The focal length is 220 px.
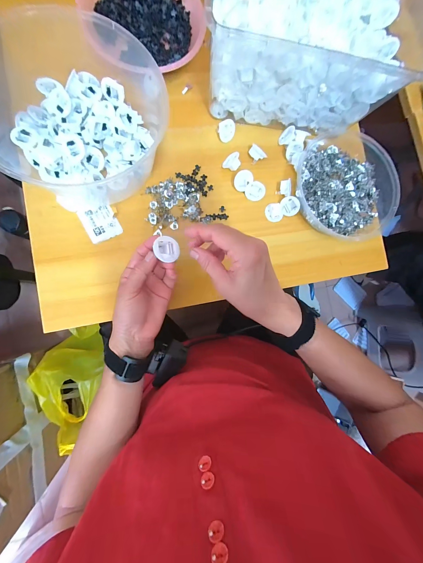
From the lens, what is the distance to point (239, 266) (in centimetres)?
23.0

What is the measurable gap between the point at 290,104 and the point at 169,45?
23.4 centimetres

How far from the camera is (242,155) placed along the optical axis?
0.40 meters

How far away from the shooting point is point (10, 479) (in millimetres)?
474

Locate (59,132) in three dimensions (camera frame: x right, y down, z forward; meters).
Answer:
(-0.221, -0.218, 0.327)

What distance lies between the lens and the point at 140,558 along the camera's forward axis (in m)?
0.17

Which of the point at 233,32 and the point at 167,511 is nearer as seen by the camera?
the point at 167,511

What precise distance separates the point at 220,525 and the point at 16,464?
0.58 metres

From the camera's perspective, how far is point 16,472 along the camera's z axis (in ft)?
1.61

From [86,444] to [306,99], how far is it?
1.857 feet

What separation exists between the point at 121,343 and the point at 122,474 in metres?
0.13

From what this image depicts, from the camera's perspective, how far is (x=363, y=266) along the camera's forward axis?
1.379ft

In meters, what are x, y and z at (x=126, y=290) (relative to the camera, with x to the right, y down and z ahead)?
(-0.102, 0.011, 0.271)

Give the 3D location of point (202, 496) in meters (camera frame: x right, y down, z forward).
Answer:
(-0.008, 0.185, 0.193)

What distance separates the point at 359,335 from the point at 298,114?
0.90 meters

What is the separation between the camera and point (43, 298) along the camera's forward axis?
1.089 ft

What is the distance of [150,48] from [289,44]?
0.23 meters

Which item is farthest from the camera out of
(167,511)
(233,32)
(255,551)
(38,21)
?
(38,21)

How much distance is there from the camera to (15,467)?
490mm

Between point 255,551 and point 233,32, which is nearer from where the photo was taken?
point 255,551

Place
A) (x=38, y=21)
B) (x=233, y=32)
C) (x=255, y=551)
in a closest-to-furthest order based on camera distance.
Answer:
(x=255, y=551) → (x=233, y=32) → (x=38, y=21)

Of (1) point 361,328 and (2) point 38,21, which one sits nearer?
(2) point 38,21

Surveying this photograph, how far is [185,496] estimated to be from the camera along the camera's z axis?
19.8cm
